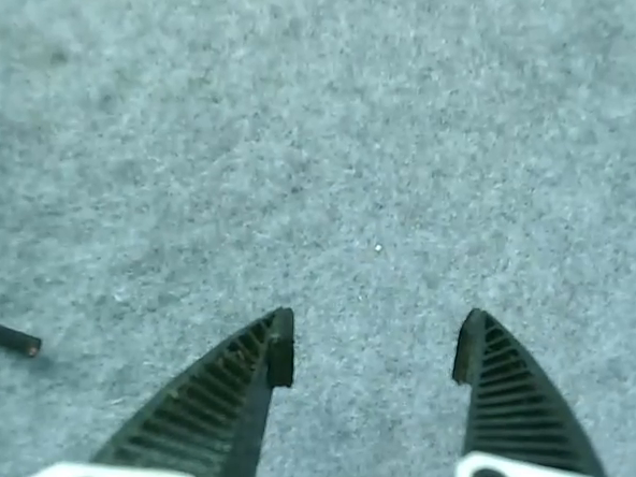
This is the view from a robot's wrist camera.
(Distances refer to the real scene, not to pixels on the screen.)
For the log: distance between the spot at (20, 143) and the spot at (406, 193)?

Estimated: 121 millimeters.

For the log: distance between the spot at (361, 286) and the spot at (316, 215)?

Estimated: 28 millimeters.

For the log: distance between the spot at (537, 95) and the spot at (58, 55)?

Estimated: 162 millimeters.

From the camera's point of view, is the spot at (537, 95) or the spot at (58, 55) farther away?

The spot at (537, 95) is further.

How far from the camera would you say the spot at (425, 347) is?

Estimated at 163 millimeters.

